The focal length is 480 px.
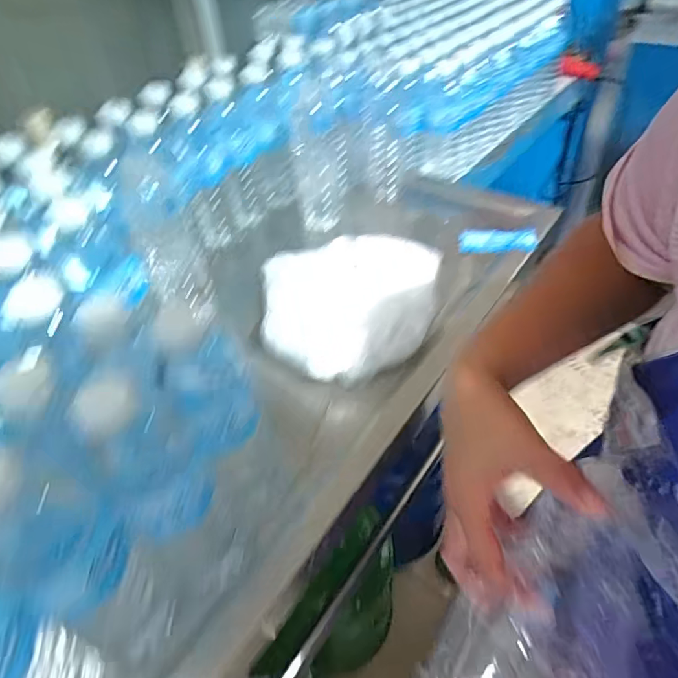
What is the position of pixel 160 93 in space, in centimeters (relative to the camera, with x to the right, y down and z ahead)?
(-22.0, -30.5, 57.5)

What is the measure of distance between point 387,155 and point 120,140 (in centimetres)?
40.0

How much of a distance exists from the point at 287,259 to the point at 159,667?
0.41 m

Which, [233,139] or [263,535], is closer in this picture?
[263,535]

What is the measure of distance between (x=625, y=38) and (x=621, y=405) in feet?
4.17

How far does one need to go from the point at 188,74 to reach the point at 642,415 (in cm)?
65.5

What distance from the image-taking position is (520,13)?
91.2cm

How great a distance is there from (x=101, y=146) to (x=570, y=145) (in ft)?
4.59

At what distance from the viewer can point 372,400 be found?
19.89 inches

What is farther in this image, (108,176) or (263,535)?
(108,176)

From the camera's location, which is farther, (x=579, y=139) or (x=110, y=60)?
(x=579, y=139)

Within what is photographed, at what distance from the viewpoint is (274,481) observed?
0.45 metres

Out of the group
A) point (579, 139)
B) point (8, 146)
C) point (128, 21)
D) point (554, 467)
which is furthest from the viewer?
point (579, 139)

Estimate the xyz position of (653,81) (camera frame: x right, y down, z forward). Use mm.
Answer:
(846, -695, 1222)

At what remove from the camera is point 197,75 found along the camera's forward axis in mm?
634

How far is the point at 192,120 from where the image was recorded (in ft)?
1.88

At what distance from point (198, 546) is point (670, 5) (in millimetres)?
1461

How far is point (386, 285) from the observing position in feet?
1.95

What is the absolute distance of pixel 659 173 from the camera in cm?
24.4

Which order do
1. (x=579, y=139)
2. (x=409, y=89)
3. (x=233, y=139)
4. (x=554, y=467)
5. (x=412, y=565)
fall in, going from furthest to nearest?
(x=579, y=139), (x=412, y=565), (x=409, y=89), (x=233, y=139), (x=554, y=467)

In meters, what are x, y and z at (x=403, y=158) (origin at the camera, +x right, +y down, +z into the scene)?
(0.107, -0.300, 0.770)

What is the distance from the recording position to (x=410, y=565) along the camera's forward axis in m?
1.18

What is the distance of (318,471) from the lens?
46.5 centimetres
